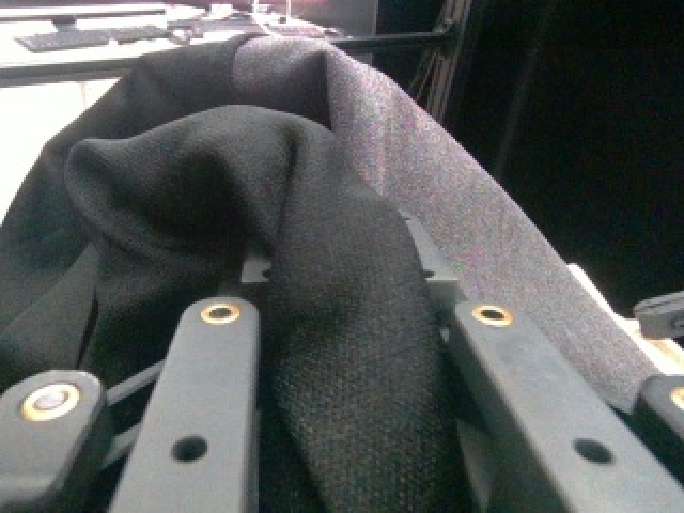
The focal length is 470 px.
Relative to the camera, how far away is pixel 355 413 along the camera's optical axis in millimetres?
70

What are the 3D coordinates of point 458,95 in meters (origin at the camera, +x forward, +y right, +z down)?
(1.593, 0.385, -0.541)

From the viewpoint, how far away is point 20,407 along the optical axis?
0.054 m

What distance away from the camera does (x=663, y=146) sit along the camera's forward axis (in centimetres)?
130.4

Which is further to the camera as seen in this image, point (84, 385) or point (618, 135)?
point (618, 135)

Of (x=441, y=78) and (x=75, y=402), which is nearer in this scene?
(x=75, y=402)

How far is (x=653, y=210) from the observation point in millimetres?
1367

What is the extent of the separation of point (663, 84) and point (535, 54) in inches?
13.61

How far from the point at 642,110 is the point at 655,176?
18.2 centimetres

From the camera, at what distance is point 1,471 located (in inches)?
1.77

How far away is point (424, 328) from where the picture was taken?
0.079 meters

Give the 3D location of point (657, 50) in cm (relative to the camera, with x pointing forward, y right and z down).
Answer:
(125.1, 79.7, -52.5)

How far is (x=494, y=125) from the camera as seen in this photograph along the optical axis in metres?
1.591

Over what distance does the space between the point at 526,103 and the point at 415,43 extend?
396 millimetres

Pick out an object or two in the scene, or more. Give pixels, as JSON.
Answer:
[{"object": "cloth", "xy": [219, 182]}]

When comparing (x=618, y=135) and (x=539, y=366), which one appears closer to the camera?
(x=539, y=366)

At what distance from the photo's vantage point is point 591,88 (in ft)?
4.523

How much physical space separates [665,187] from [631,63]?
0.343 metres
